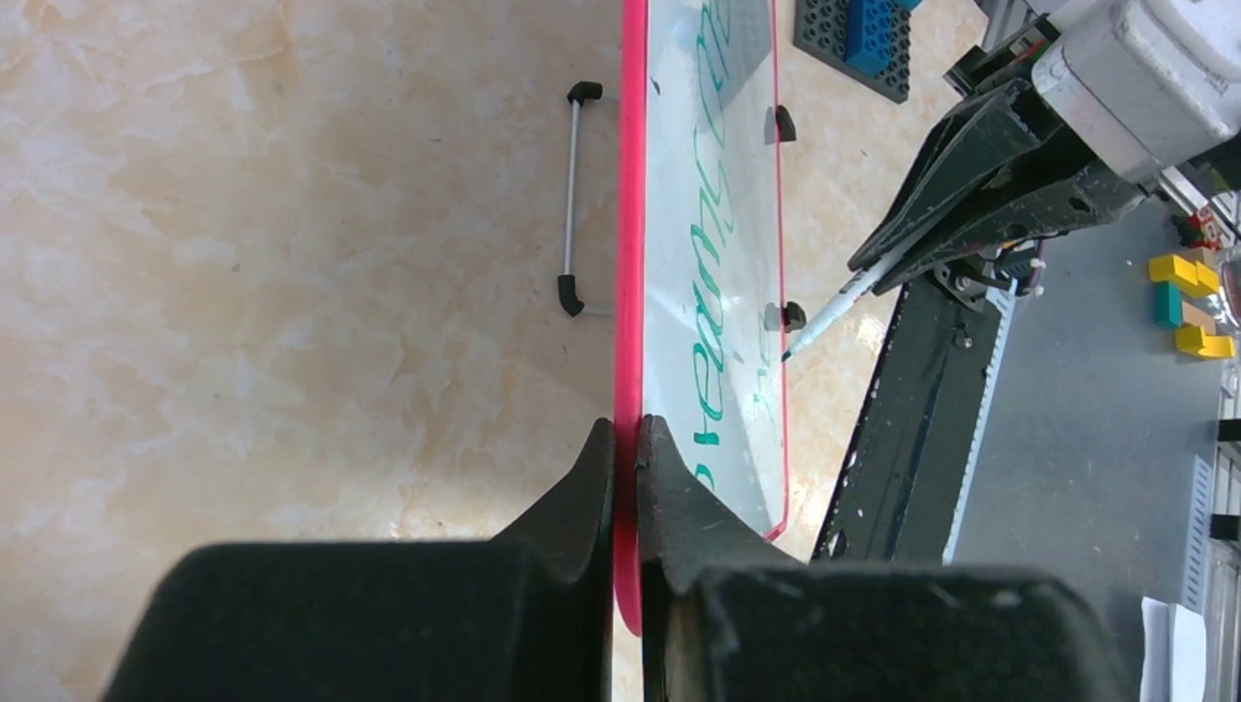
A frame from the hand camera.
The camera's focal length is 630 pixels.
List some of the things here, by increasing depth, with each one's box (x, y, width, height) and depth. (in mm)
- white paper: [1169, 604, 38, 98]; 644 mm
- yellow block: [1149, 254, 51, 40]; 717 mm
- yellow block: [1175, 326, 62, 32]; 720 mm
- teal block: [1155, 282, 27, 47]; 722 mm
- yellow block: [1182, 262, 39, 35]; 744 mm

